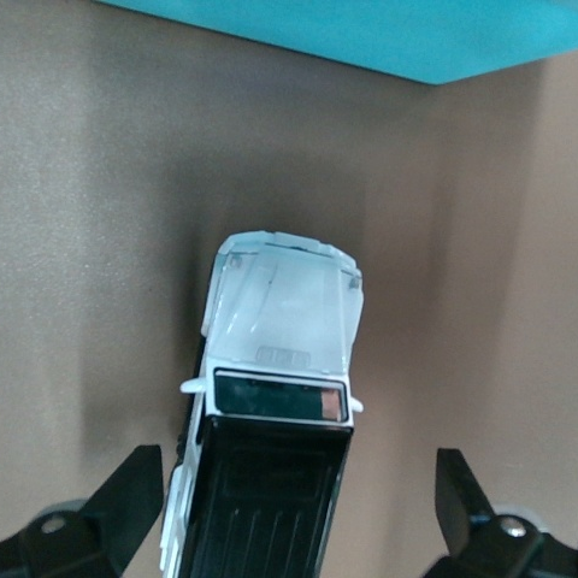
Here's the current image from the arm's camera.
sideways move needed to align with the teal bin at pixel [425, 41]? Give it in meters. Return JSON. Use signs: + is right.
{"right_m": 0.036}
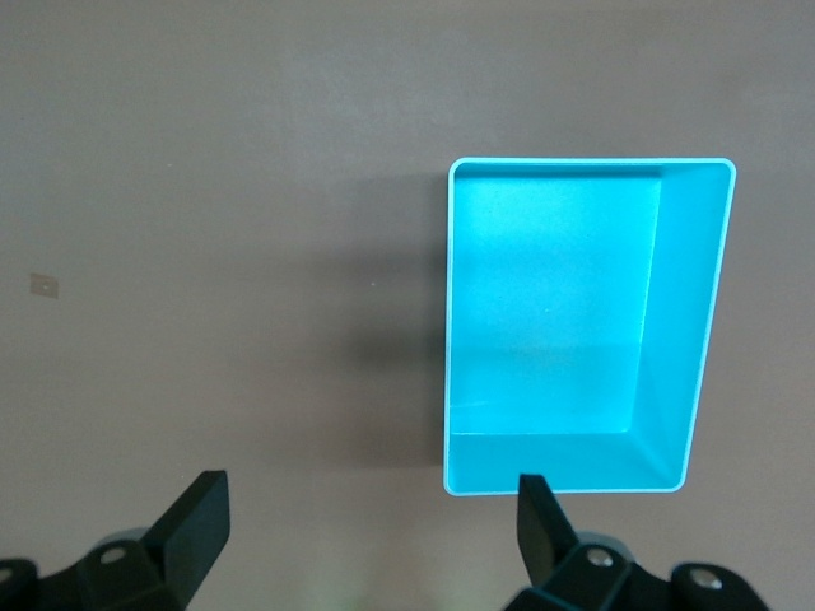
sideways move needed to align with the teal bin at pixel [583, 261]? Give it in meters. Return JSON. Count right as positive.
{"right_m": 0.200}
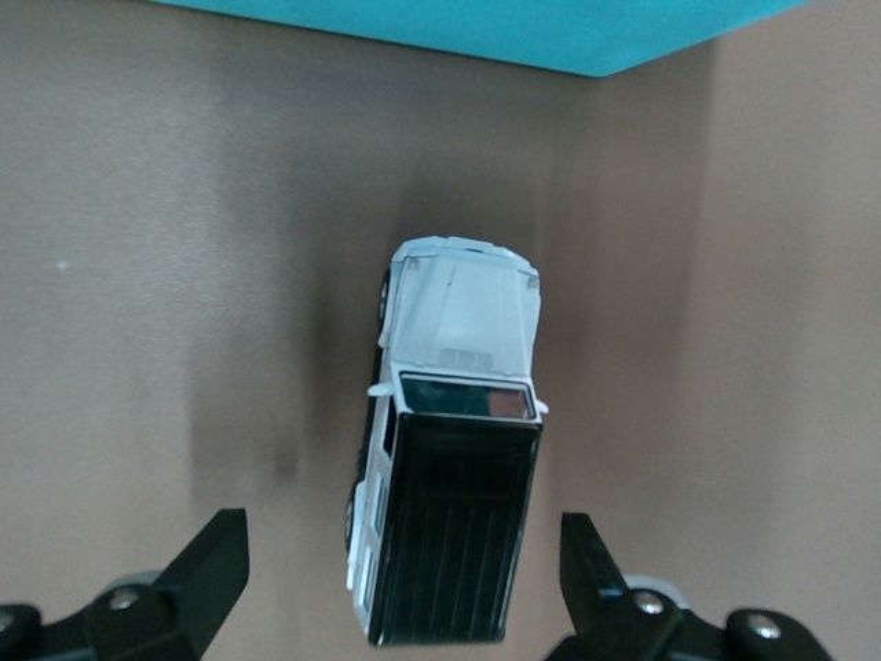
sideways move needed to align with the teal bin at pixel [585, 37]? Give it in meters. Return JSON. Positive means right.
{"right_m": 0.052}
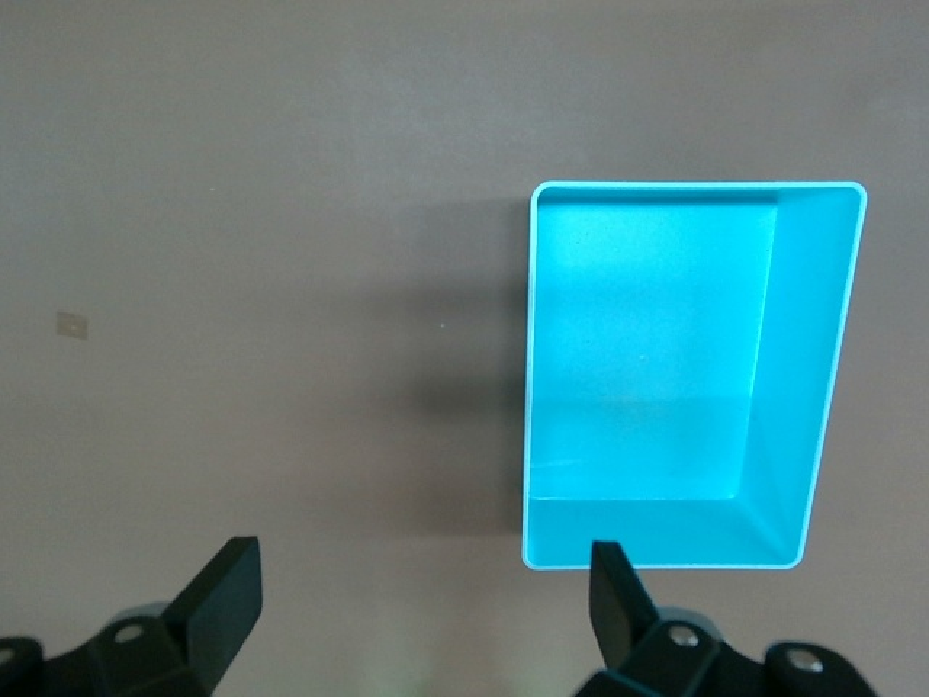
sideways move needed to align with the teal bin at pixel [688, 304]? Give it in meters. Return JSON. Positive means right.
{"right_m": 0.220}
